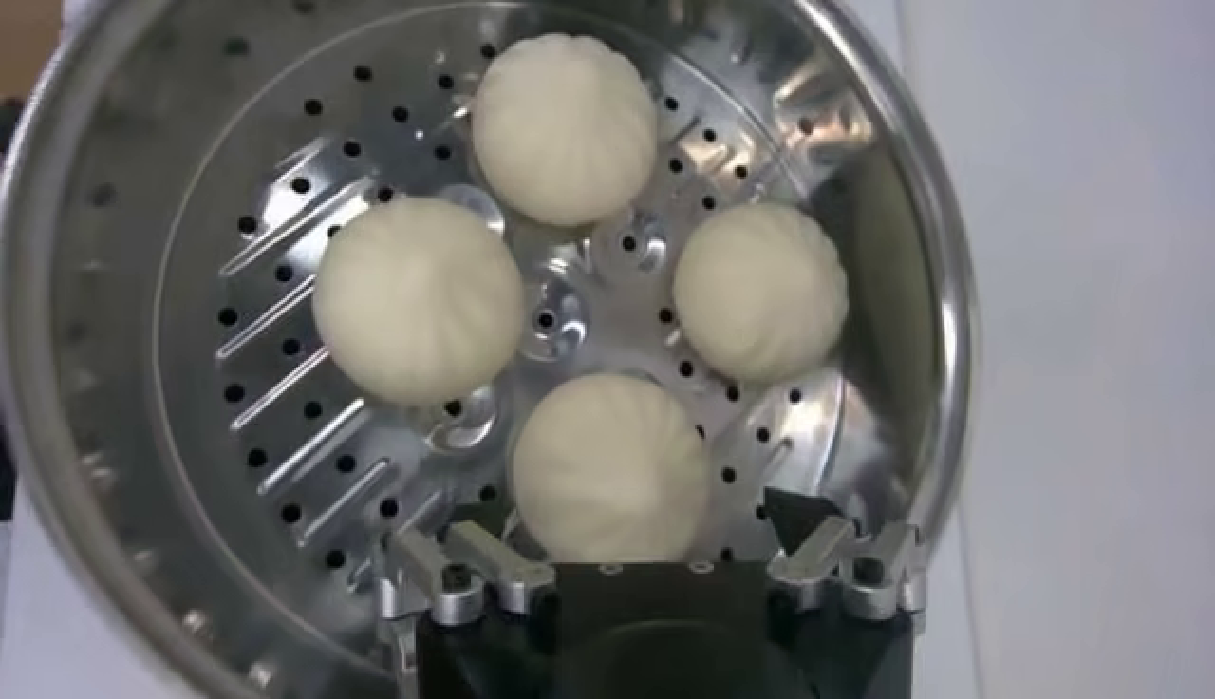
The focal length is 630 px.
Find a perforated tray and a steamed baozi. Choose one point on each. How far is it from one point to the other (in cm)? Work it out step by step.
Perforated tray: pixel (285, 475), depth ≈ 22.5 cm
Steamed baozi: pixel (564, 126), depth ≈ 22.7 cm
Difference in the image plane ≈ 16.2 cm
Depth difference = 22.7 - 22.5 = 0.2 cm
Straight-line distance = √(difference in the image plane² + depth difference²) = √(16.2² + 0.2²) = 16.2 cm
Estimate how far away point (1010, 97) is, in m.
0.49
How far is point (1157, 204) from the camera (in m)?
0.52
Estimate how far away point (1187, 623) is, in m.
0.46
